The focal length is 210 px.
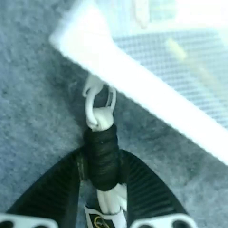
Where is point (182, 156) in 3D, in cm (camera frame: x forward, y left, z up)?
(11.9, -3.8, -2.3)

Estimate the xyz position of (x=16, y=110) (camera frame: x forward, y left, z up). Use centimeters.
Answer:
(11.0, 5.0, 0.2)

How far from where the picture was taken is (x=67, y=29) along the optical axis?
96mm

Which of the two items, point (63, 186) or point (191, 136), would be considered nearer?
point (63, 186)

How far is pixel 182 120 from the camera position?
111 millimetres

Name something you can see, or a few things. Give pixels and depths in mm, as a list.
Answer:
- white clasp (95, 106): 113 mm

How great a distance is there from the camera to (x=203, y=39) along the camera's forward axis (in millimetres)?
99

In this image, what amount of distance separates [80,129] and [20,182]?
0.05 metres

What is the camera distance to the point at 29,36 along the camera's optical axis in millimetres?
99

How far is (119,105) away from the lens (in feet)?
0.36

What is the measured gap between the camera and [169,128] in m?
0.11

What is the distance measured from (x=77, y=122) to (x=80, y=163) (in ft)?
0.07

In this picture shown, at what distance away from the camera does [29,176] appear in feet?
0.40

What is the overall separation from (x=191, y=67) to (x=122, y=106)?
0.04m

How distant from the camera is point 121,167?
4.35 inches

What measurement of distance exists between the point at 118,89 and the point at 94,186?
0.172 ft

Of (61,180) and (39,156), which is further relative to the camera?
(39,156)
